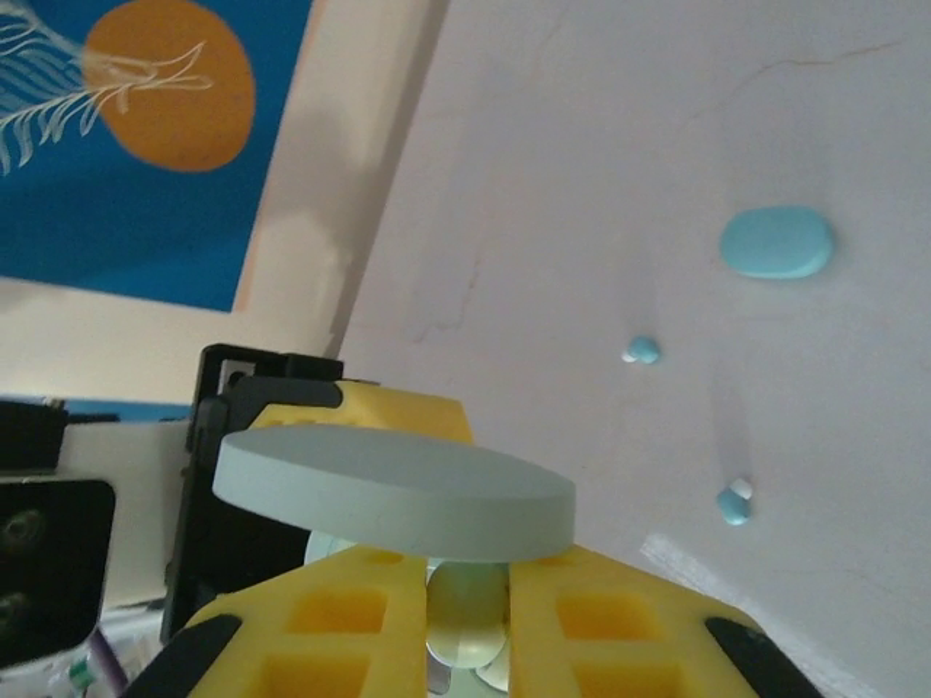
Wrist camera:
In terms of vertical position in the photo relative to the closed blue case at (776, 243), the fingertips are further down.
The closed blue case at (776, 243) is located 31 cm from the end effector's fingertips.
